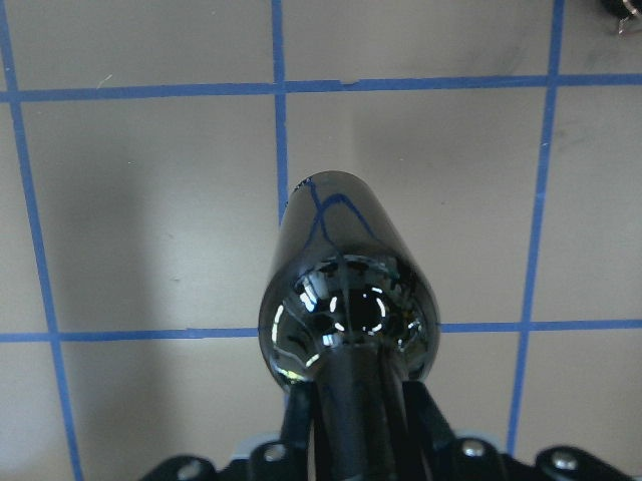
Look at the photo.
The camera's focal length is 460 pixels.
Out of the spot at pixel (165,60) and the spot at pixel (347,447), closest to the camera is the spot at pixel (347,447).
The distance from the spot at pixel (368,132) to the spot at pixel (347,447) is 34 cm.
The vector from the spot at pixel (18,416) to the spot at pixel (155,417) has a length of 15 cm.
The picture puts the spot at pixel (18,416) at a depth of 50 cm.
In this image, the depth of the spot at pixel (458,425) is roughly 50 cm.
